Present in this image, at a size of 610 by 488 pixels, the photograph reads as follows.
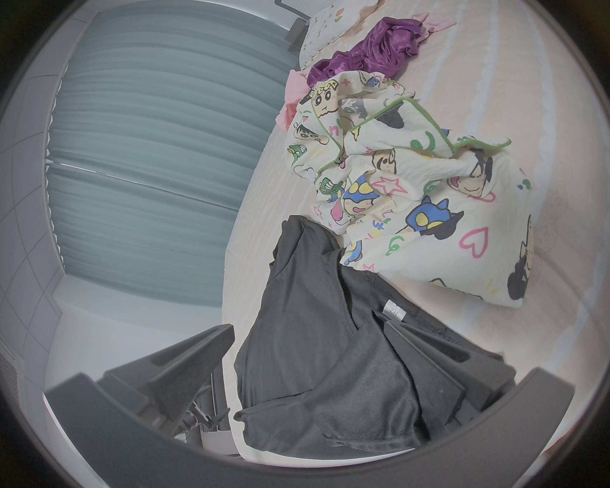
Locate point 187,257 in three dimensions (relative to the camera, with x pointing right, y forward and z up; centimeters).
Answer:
(-134.6, 163.4, -14.4)

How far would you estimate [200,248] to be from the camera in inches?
64.49

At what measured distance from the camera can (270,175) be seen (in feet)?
2.078

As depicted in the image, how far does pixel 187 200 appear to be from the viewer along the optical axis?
1.315 m

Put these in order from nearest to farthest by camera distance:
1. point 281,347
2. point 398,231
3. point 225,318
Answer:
point 398,231 → point 281,347 → point 225,318

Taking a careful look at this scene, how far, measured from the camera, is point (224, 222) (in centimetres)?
157.2

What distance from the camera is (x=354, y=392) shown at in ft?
0.433

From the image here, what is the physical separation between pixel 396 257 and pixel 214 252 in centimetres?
195.3

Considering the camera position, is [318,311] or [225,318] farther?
[225,318]

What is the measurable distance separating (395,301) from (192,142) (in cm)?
164.2

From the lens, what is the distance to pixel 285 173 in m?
0.466

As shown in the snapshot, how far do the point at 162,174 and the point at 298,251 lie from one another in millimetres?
1604

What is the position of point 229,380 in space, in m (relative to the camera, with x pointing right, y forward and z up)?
(-0.336, 0.562, -0.603)

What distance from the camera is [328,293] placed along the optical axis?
0.208 metres

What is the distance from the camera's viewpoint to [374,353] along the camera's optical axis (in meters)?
0.131

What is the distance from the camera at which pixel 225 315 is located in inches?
32.19

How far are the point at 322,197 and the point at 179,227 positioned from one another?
1.758 m

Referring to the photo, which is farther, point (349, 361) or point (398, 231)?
point (349, 361)

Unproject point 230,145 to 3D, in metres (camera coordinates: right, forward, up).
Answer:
(-0.633, 1.201, 0.842)

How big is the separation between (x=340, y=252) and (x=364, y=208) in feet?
0.202

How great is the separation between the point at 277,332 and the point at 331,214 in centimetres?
24.5

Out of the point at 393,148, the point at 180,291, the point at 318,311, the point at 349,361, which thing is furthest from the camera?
the point at 180,291

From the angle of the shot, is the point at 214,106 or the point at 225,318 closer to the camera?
the point at 225,318
